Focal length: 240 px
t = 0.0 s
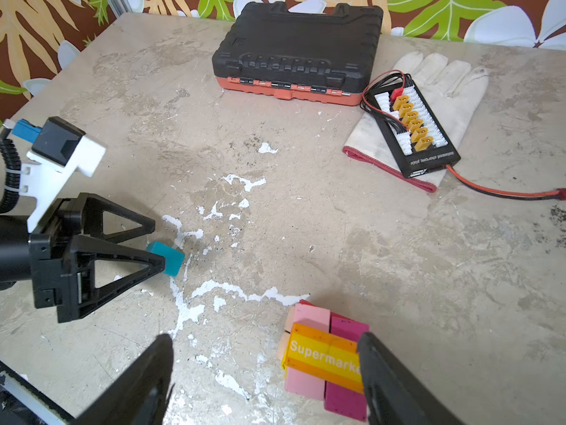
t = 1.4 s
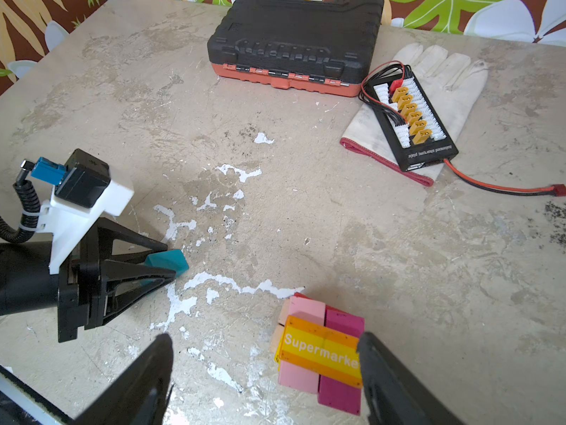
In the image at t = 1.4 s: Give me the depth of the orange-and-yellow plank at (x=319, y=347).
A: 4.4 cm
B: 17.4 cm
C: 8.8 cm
B: 17.4 cm
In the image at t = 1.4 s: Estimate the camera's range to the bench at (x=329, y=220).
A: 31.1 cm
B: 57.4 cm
A: 31.1 cm
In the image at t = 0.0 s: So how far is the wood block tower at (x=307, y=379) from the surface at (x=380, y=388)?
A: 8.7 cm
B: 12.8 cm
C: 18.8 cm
B: 12.8 cm
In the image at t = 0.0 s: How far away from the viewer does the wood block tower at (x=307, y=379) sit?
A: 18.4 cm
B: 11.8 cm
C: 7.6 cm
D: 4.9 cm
A: 18.4 cm
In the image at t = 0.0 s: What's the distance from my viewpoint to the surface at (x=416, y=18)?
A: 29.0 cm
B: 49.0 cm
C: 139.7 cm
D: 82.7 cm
B: 49.0 cm
